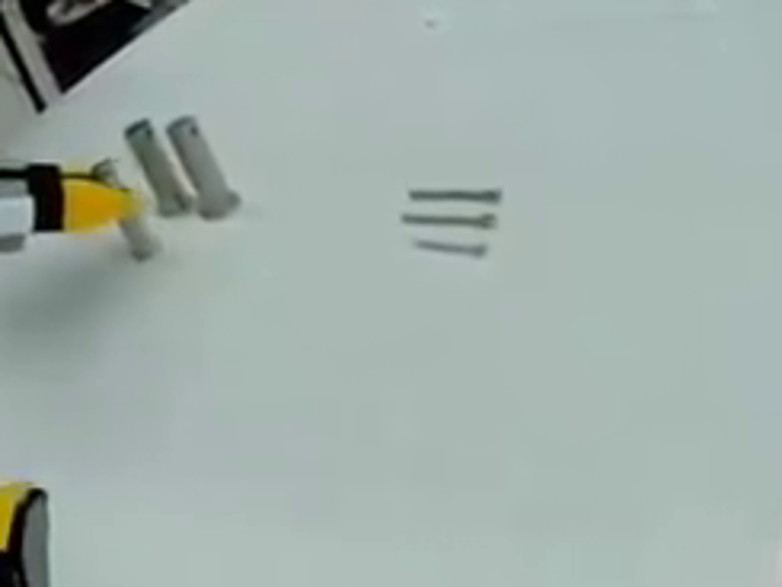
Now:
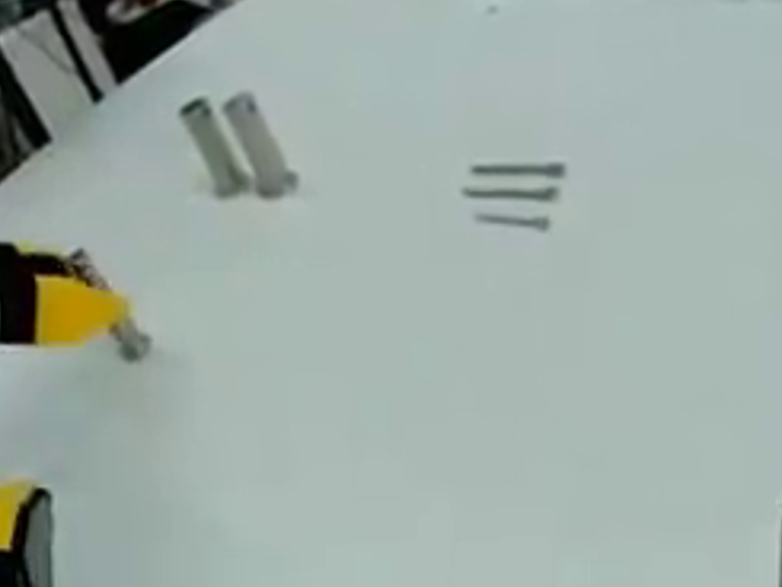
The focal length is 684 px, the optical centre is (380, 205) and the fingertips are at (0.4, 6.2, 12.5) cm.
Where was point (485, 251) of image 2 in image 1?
[427, 276]
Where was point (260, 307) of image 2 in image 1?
[205, 334]
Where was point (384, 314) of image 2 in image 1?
[328, 341]
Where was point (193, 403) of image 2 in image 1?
[142, 429]
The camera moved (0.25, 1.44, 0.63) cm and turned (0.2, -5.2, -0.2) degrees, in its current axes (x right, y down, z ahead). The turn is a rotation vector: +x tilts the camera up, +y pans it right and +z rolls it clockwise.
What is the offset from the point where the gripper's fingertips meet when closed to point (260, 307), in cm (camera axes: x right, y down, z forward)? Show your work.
Match in image 1: (205, 334)
Lens distortion: too large to triangulate
Depth ≈ 32.8 cm
Right of the camera ≈ -5.9 cm
Down from the camera ≈ 5.0 cm
From the fingertips = (right, down, depth) - fingertips = (-5.9, 5.0, 32.8) - (0.4, 6.2, 12.5) = (-6.3, -1.2, 20.3) cm
Would closing now pinch that exact spot? no
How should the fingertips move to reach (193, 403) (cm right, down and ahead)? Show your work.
Match in image 1: (142, 429)
Lens distortion: too large to triangulate
Depth ≈ 28.4 cm
Right of the camera ≈ -8.3 cm
Down from the camera ≈ 8.7 cm
From the fingertips = (right, down, depth) - fingertips = (-8.3, 8.7, 28.4) - (0.4, 6.2, 12.5) = (-8.7, 2.5, 15.9) cm
Would closing now pinch that exact spot? no
